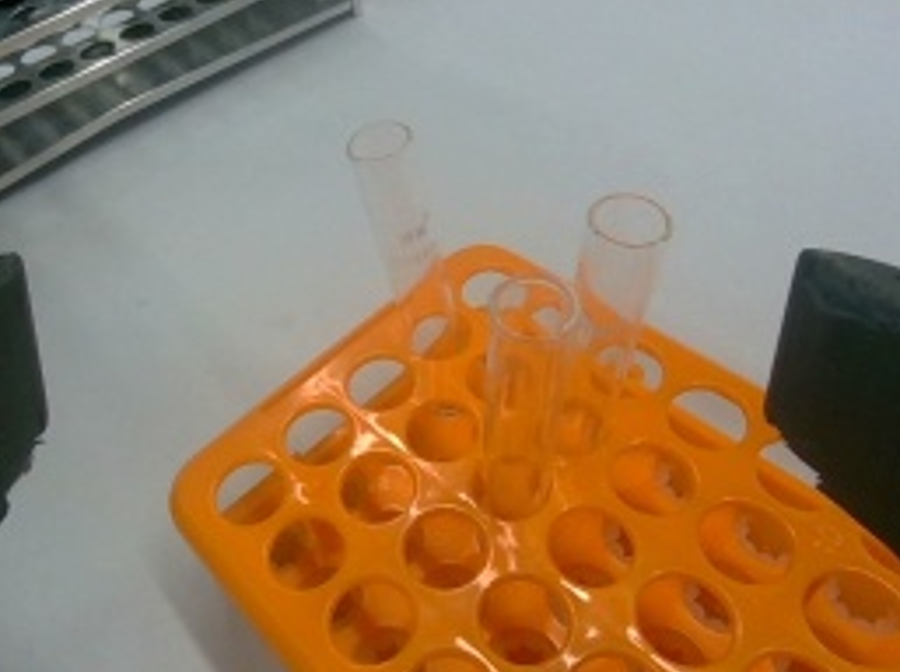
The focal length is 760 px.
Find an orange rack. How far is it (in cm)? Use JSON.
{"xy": [691, 586], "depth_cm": 15.7}
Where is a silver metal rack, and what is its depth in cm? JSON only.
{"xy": [33, 50], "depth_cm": 38.3}
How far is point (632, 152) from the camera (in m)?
0.331
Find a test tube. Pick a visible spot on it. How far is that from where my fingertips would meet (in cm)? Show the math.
Where the fingertips would meet: at (409, 331), depth ~ 11.2 cm
Test tube: at (625, 243), depth ~ 13.4 cm
Forward = object depth - fingertip depth = 13.4 - 11.2 = 2.2 cm
Right of the fingertips ~ 4.0 cm
Down from the fingertips ~ -1.4 cm
Distance = sqrt(forward**2 + right**2 + down**2) = sqrt(2.2**2 + 4.0**2 + (-1.4)**2) = 4.8 cm
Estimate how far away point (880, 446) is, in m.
0.074
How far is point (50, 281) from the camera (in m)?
0.333
